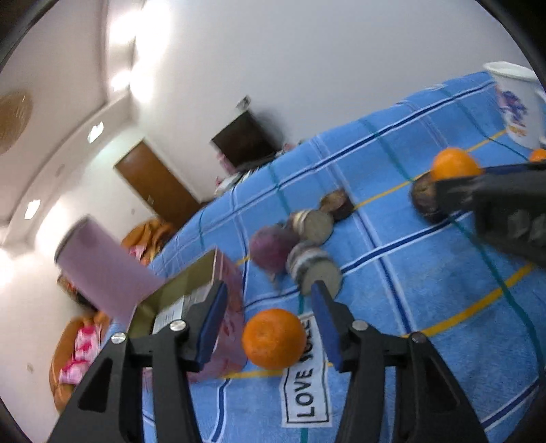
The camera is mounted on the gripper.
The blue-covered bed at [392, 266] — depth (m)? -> 0.142 m, roughly.
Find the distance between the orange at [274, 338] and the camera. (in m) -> It's roughly 0.129 m from the lens.
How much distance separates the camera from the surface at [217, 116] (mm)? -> 1909 mm, roughly.
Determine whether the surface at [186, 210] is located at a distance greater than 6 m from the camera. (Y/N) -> N.
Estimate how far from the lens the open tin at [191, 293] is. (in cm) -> Somewhere near 30.5 cm.
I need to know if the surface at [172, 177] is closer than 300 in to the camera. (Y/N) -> Y.
